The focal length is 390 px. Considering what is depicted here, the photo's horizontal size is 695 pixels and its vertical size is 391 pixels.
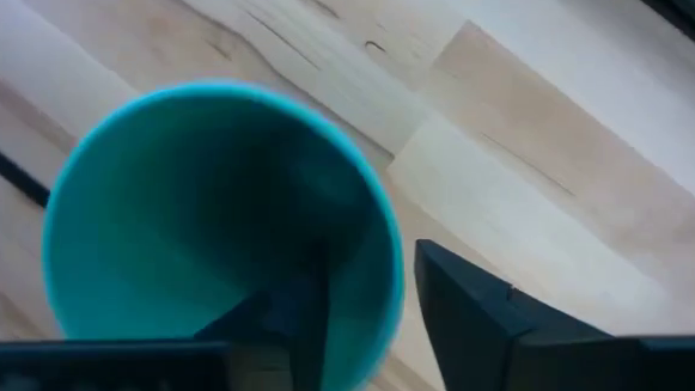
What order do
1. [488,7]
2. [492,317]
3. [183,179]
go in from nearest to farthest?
[492,317]
[183,179]
[488,7]

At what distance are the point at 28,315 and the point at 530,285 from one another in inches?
11.68

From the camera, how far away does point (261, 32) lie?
0.201m

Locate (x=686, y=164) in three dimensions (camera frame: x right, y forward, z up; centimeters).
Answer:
(16.7, 19.0, 1.5)

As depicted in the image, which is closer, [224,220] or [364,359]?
[364,359]

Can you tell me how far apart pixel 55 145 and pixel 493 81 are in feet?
0.800

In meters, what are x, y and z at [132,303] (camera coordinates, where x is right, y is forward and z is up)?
(-0.060, 0.107, -0.030)

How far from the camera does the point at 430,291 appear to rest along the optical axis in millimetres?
95

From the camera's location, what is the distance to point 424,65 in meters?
0.196

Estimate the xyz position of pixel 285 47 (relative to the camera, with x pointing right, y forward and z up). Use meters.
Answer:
(-0.032, 0.201, 0.077)

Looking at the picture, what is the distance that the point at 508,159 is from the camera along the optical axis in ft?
0.651

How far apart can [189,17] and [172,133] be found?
127 millimetres

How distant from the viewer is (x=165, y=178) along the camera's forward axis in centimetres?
12.4

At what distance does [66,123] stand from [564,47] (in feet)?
0.884

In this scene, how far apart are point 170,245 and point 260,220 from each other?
0.238 feet

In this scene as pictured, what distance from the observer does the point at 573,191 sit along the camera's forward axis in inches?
7.77

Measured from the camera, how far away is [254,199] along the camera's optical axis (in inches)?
7.79

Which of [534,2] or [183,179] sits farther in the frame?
[534,2]

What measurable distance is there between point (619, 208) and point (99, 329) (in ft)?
0.737

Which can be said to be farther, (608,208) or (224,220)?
(608,208)

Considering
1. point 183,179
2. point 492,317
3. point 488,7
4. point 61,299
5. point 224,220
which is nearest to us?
point 492,317

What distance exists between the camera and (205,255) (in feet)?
0.478

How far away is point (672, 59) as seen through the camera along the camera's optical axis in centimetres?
18.4
